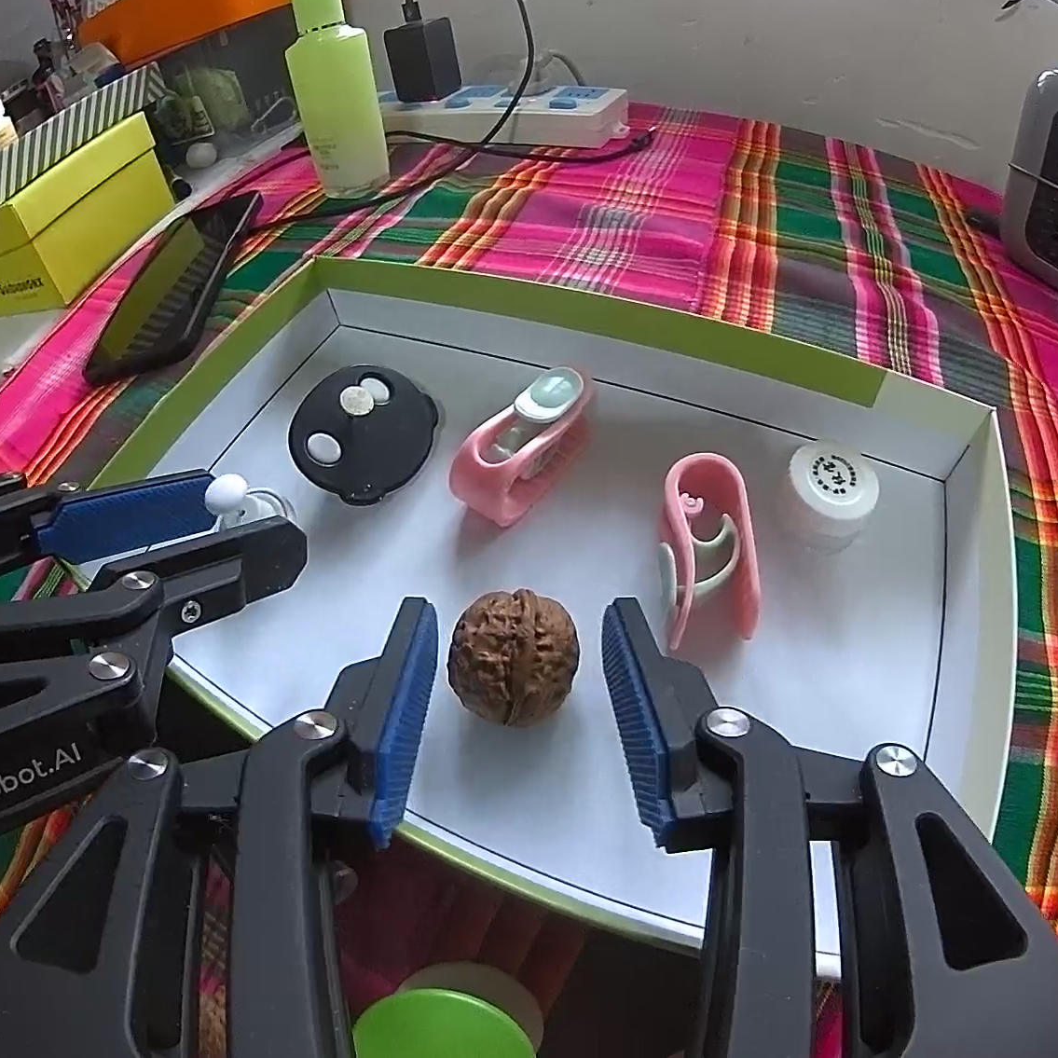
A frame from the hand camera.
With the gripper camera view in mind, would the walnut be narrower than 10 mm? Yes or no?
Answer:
No.
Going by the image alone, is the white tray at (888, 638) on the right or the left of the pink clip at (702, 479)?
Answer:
Right.
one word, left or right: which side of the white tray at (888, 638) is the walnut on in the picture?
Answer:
Left.
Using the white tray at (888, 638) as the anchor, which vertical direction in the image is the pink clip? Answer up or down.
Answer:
Up.
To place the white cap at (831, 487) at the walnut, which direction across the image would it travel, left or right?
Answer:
Left.
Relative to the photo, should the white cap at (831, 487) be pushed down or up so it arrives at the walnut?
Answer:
Down.
